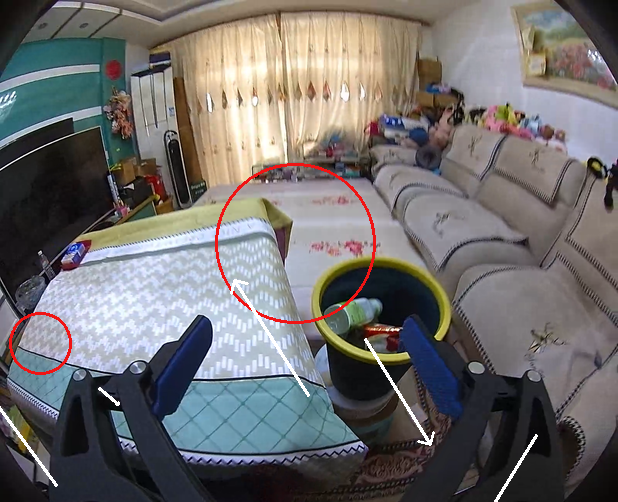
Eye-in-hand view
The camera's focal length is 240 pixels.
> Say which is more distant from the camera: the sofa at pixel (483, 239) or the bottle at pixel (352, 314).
sofa
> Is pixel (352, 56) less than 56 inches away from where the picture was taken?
no
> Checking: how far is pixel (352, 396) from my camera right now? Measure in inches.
17.4
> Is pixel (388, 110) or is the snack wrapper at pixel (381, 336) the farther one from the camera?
pixel (388, 110)
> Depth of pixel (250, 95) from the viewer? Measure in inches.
93.4
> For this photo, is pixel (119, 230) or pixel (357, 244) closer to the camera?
pixel (119, 230)
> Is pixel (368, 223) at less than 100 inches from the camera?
yes
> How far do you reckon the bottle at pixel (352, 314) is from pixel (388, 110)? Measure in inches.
113.5
